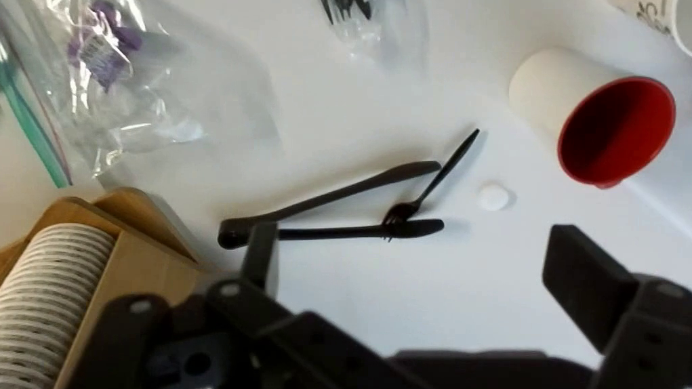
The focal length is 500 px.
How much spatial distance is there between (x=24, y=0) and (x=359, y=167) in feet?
1.022

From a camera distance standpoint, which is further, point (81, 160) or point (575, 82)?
point (81, 160)

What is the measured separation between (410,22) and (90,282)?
0.340 meters

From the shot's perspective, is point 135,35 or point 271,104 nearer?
point 135,35

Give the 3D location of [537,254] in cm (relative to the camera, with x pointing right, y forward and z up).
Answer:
(21.5, 57.8, -6.8)

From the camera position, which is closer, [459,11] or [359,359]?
[359,359]

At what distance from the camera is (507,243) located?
565 millimetres

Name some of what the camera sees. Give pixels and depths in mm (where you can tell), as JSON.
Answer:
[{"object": "clear zip bag", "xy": [172, 120]}, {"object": "black fork", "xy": [447, 168], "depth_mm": 488}]

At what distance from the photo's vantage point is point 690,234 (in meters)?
0.580

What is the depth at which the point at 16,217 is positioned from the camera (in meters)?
0.465

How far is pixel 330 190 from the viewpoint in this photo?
0.496m

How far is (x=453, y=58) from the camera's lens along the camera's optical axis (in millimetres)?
442

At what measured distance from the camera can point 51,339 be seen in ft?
1.100

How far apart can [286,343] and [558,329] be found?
64.5 centimetres

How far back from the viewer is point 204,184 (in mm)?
473

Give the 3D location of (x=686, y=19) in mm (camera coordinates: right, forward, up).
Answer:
(238, 363, 123)

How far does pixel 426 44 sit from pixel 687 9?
7.27 inches

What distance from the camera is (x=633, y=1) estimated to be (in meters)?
0.380
